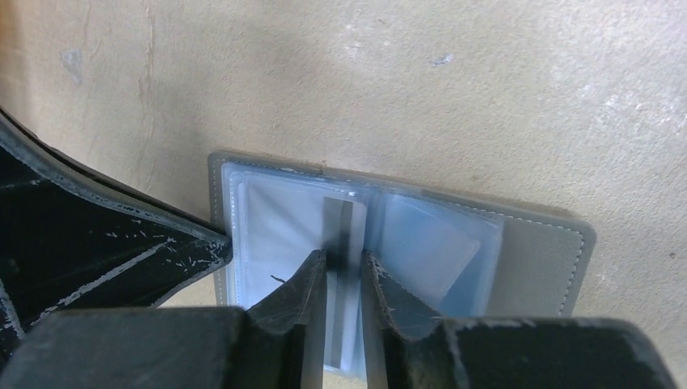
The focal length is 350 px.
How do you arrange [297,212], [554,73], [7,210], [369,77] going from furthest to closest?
1. [297,212]
2. [369,77]
3. [554,73]
4. [7,210]

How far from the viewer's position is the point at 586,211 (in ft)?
0.40

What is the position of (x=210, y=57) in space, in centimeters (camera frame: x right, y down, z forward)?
(-6.1, -6.2, 15.3)

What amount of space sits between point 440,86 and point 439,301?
8.5 cm

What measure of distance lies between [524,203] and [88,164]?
0.23 metres

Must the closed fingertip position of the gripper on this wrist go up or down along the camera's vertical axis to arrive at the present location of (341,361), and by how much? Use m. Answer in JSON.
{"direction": "down", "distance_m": 0.051}

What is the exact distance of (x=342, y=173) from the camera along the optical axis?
0.486ft

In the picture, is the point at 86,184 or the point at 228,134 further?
the point at 228,134

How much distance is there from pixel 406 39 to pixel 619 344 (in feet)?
0.38

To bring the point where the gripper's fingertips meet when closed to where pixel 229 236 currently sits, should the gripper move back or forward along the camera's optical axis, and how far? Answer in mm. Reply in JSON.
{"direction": "forward", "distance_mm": 21}

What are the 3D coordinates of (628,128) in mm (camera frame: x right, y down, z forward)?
(88, -22, 110)

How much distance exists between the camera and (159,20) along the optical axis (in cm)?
15.6

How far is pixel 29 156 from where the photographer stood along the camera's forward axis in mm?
87

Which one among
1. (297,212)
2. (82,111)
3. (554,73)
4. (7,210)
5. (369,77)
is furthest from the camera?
(82,111)

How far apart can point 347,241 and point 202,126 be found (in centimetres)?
8.8

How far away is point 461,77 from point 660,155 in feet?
0.22

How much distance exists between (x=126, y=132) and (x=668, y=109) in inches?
8.97

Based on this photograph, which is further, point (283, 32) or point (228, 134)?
point (228, 134)

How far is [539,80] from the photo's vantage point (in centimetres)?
11.4

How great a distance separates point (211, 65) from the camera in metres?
0.15

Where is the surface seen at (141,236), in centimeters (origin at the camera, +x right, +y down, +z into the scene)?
(-7.6, 1.3, 12.8)

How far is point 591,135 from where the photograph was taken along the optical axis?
0.372ft

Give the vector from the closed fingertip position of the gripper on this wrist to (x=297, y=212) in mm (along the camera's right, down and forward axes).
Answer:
(-21, -20, 6)

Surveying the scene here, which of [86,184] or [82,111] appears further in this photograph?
[82,111]

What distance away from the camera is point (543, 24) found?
0.11 m

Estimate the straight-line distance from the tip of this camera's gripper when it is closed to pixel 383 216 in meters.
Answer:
0.03

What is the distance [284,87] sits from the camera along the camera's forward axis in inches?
5.72
